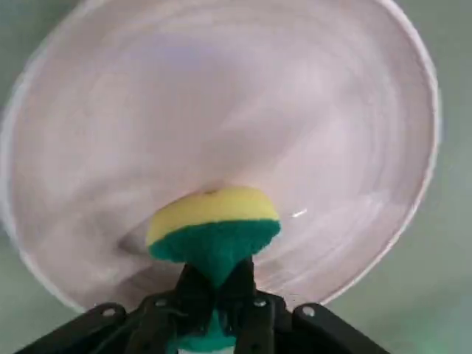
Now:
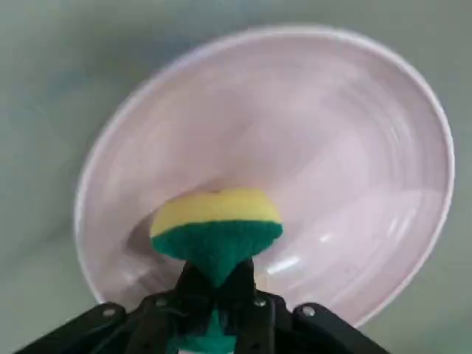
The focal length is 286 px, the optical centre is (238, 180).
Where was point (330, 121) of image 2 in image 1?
[312, 81]
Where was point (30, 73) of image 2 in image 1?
out of view
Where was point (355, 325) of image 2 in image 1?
[326, 303]
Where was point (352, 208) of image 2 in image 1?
[330, 181]
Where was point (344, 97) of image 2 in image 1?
[329, 54]
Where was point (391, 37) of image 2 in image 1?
out of view
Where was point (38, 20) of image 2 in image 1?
out of view
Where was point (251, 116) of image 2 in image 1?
[224, 68]
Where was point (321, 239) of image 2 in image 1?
[296, 213]
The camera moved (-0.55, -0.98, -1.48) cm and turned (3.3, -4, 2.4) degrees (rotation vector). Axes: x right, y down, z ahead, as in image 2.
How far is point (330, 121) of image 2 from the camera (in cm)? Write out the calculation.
In image 1: (312, 81)
Lens distortion: small
With the camera's turn undone = (312, 81) rotated by (-3.3, 4, -2.4) degrees = (328, 94)
Disparity in y = 94 - 121 = -27 px
Pixels from centre = 94 - 180 = -86 px
Depth = (focal length * move down - pixels from centre * move ahead) / disparity = (286 * (-0.98) - (-86) * (-1.48)) / (-27) = (-280.28 - 127.28) / (-27) = -407.56 / (-27) = 15.1 cm
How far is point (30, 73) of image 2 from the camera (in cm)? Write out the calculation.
In image 1: out of view, so can't triangulate
Estimated depth ≈ 11.9 cm
